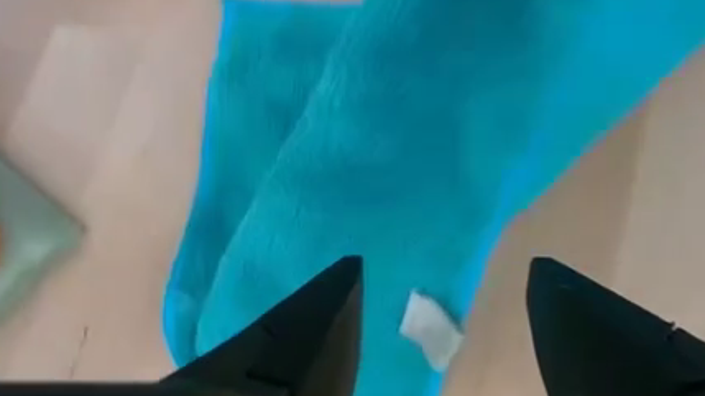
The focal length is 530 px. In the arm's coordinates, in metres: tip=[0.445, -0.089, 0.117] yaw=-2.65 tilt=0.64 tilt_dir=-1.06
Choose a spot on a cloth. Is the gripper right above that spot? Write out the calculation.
Cloth: at (40, 232)
Where the gripper would land: (433, 318)
Error right in the image ≈ -0.165 m
Error up in the image ≈ 0.036 m
Image right, in the arm's axes = (cos(yaw), sin(yaw)) = (cos(-2.65), sin(-2.65)) = (-0.882, -0.472)
Image up, in the arm's axes = (-sin(yaw), cos(yaw)) = (0.472, -0.882)
Move = error right × image right + error up × image up = -0.165 × (-0.882, -0.472) + 0.036 × (0.472, -0.882) = (0.163, 0.046) m
Goal = tip + move = (0.445, -0.089) + (0.163, 0.046) = (0.608, -0.043) m
Length of the move = √(0.163² + 0.046²) = 0.169 m
Lined up (within 0.02 m)? 0.169 ≥ 0.02, so no
